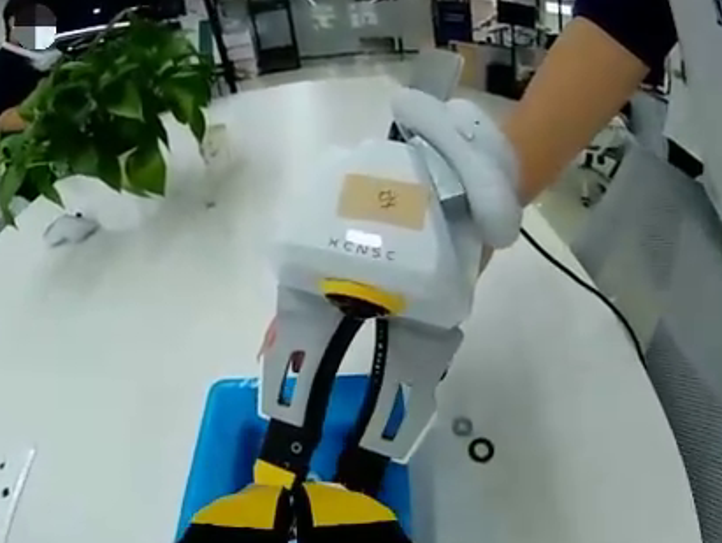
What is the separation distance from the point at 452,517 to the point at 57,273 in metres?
0.602

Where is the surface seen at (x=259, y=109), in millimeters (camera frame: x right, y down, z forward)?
(-306, -535, 1091)

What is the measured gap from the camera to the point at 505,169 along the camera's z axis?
10.5 cm

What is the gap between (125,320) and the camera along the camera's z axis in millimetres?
340

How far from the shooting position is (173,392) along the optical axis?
0.268 meters

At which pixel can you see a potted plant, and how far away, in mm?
[101, 116], 344 mm

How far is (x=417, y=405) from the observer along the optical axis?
0.497ft

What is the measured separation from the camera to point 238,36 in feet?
16.826

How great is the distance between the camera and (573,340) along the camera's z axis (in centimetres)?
30.2

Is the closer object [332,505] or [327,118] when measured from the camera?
[332,505]

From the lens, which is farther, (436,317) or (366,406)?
(366,406)

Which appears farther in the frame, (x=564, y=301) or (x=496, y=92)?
(x=496, y=92)

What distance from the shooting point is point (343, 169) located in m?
0.110

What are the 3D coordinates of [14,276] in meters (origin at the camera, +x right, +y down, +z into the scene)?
(-0.598, -0.013, 0.438)

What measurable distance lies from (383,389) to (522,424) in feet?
0.510

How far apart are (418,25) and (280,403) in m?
6.518

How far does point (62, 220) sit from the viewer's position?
485mm

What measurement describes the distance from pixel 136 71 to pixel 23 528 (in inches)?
19.69
